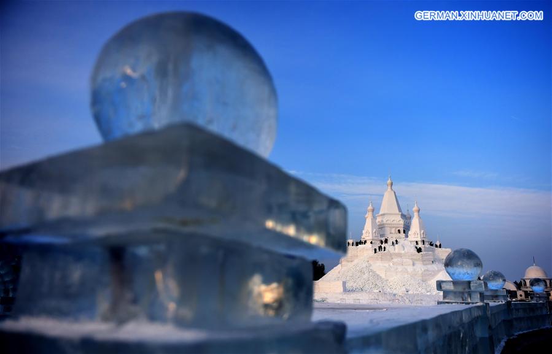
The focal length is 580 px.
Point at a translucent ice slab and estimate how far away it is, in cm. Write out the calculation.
Position in the image: (166, 281)
Opposite edges: (21, 277), (310, 286)
Apparent size = √((310 − 21)² + (286 − 277)²) = 289 px
Actual size ≈ 93.5 cm
Distance = focal length × actual size ÷ apparent size = 580 × 93.5 ÷ 289 = 187.6 cm
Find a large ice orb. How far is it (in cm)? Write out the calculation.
Position in the image: (183, 80)
Opposite edges: (95, 67), (276, 97)
Apparent size = √((276 − 95)² + (97 − 67)²) = 183 px
Actual size ≈ 59.7 cm
Distance = focal length × actual size ÷ apparent size = 580 × 59.7 ÷ 183 = 189.2 cm
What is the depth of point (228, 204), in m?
1.838
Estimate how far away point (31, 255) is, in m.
1.887
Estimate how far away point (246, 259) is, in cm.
186.8
